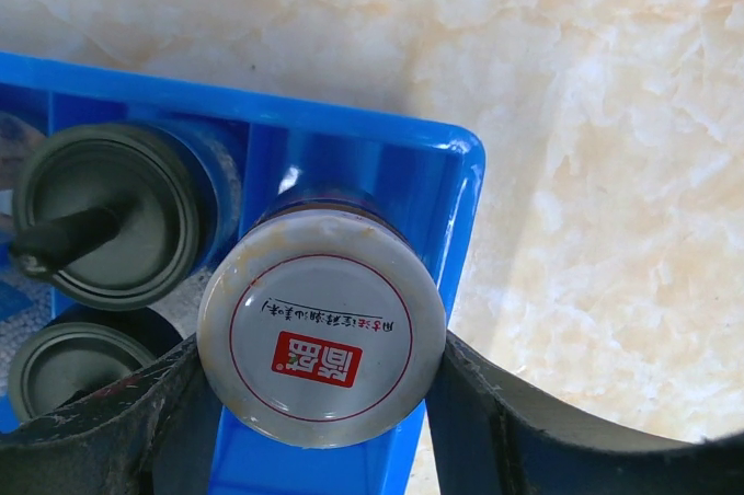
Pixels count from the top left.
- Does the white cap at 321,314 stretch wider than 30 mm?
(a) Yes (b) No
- a
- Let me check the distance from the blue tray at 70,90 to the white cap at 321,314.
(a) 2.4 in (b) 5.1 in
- b
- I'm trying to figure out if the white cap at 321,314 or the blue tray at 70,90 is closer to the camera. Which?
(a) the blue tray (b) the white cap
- b
